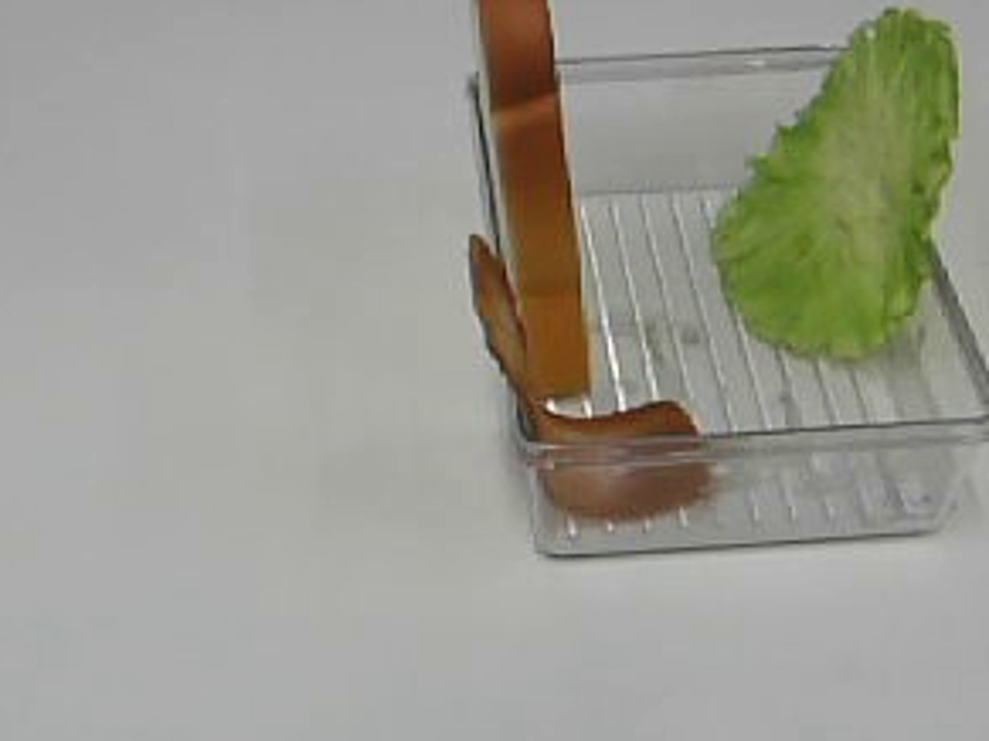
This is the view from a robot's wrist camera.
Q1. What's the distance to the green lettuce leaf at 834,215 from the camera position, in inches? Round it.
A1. Maybe 21 in.

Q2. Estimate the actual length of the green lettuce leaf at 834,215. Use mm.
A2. I'd put the green lettuce leaf at 834,215 at 102 mm.

